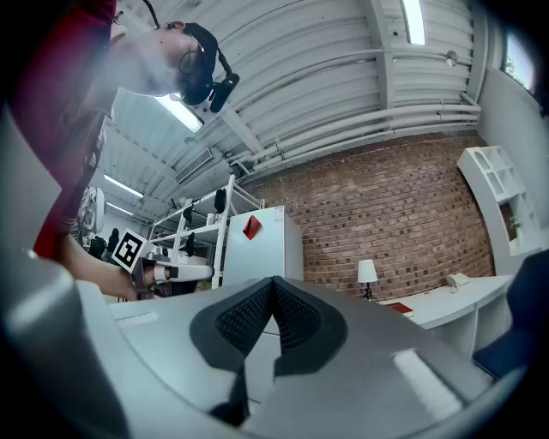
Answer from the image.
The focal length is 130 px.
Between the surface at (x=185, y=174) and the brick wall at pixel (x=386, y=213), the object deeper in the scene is the surface at (x=185, y=174).
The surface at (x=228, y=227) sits 3.7 feet from the camera.
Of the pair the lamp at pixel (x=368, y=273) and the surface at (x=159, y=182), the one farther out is the surface at (x=159, y=182).
